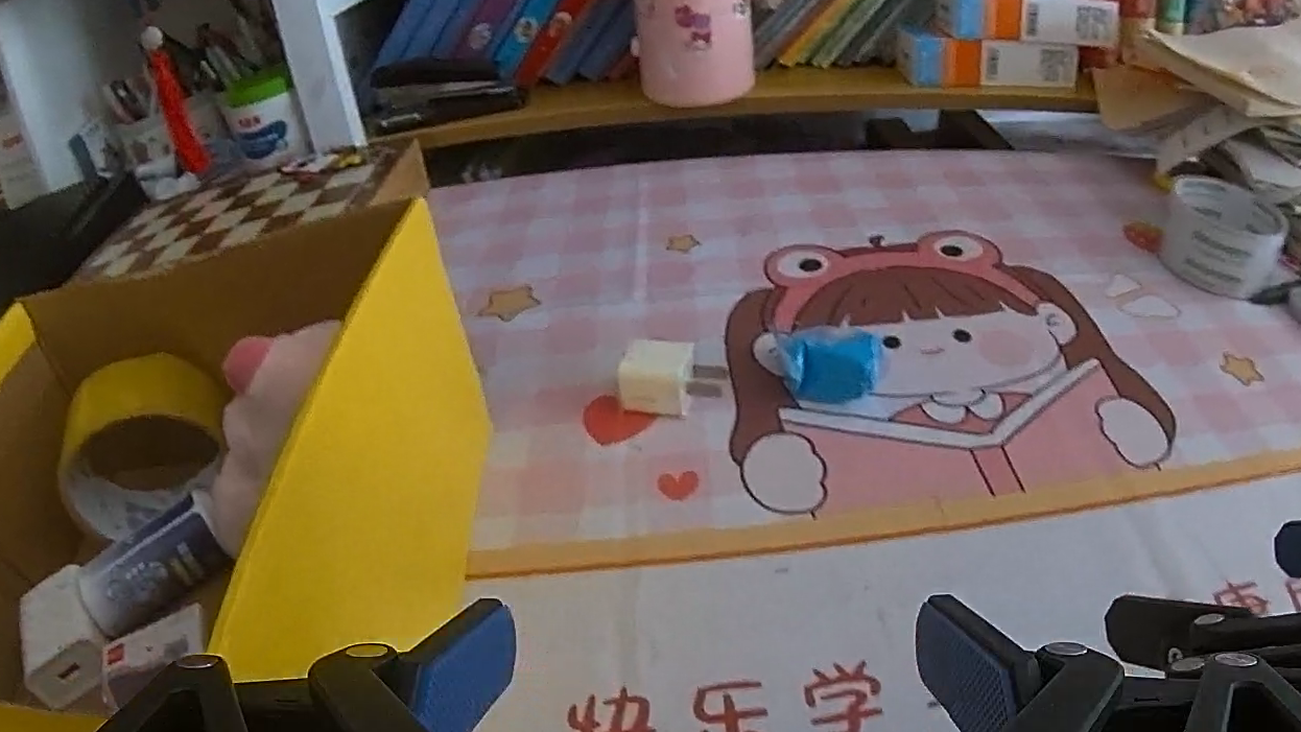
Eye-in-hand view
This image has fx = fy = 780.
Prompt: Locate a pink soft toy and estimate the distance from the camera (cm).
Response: x=266, y=410, 22.6 cm

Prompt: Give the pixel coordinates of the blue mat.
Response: No blue mat in view, so I can't say.

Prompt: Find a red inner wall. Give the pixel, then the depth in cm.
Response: I don't see any red inner wall in this image.

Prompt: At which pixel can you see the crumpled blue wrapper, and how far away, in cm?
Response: x=832, y=362, 33.1 cm

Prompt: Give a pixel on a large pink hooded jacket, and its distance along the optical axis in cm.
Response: I can't find the large pink hooded jacket in this picture.

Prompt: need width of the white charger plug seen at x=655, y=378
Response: 3.2 cm.

